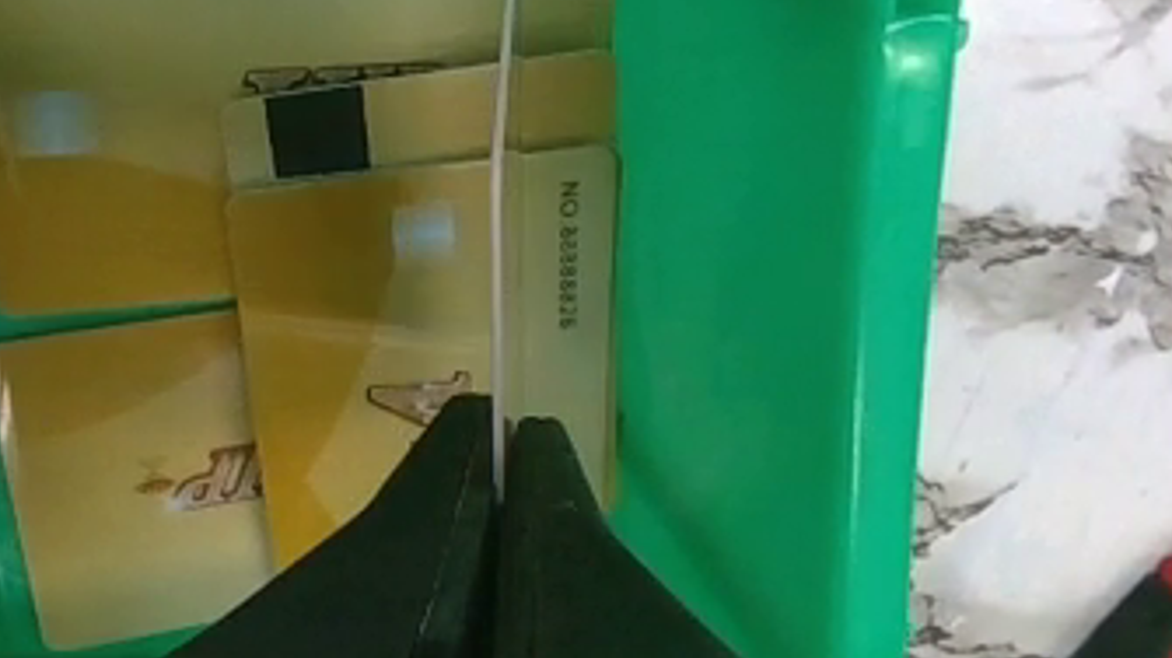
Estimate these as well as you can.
Relative to the camera, where is the tan-gold credit card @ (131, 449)? Axes are x right, y down, z forward; units are inches. (-2.5, 1.0, 8.0)
